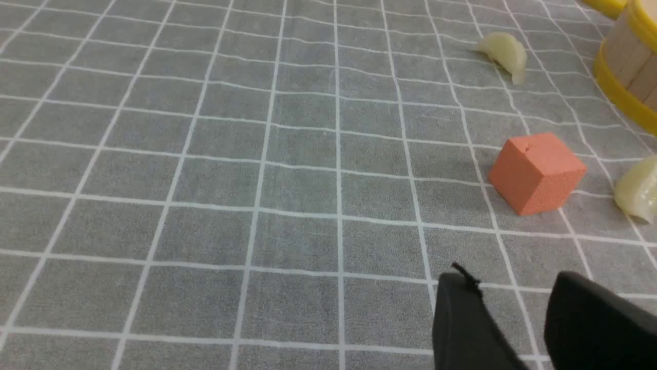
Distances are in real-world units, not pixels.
The straight-line distance between point (401, 53) and point (51, 257) is 31.9 cm.
In camera coordinates, point (51, 257) has a depth of 22.5 cm.
Of the two, point (253, 317) and point (401, 53), the one nearest the camera is point (253, 317).
Of point (180, 275) and point (240, 201), the more remote from the camera is point (240, 201).
Point (224, 352) sits 20.5 cm from the camera.
The distance between the camera and point (601, 76) comes out to 43.4 cm.
